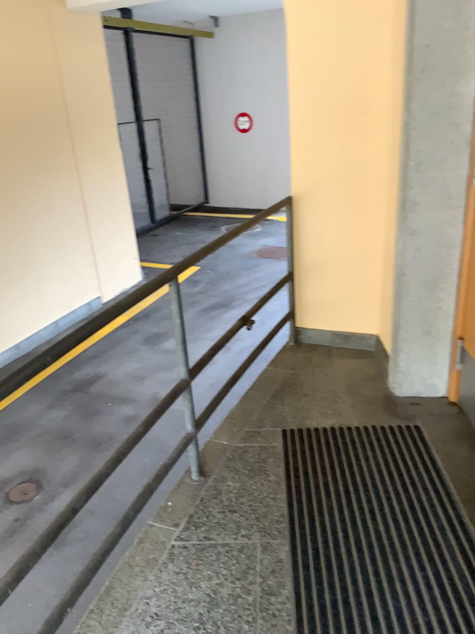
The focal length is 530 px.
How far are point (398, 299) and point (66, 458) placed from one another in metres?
2.64

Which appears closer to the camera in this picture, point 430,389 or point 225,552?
point 225,552

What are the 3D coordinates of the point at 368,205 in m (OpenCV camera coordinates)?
(0.73, -0.58, 2.92)

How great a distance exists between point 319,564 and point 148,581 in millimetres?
580

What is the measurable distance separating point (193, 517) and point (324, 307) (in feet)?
5.42

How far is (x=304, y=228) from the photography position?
10.1 ft

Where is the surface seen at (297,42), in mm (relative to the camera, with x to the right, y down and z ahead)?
(315, -1394, 2736)

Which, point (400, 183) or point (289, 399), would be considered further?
point (289, 399)

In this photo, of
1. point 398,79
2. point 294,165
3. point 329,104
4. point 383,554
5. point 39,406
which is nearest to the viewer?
point 383,554

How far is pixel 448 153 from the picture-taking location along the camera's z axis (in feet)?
7.14

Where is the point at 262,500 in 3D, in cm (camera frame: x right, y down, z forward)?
(10, 75, 208)

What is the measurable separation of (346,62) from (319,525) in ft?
7.25

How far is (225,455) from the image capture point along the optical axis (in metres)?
2.36

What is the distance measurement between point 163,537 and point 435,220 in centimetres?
172

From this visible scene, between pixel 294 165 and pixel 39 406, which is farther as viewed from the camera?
pixel 39 406

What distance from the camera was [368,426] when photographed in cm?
248

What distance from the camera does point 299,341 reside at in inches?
132

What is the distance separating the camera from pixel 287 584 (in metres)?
1.72

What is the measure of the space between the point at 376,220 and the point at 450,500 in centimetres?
153

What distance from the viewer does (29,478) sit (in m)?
3.69

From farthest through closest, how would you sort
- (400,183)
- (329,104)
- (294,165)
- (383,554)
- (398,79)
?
1. (294,165)
2. (329,104)
3. (398,79)
4. (400,183)
5. (383,554)

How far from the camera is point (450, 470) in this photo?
2.15 m

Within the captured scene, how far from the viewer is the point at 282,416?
103 inches
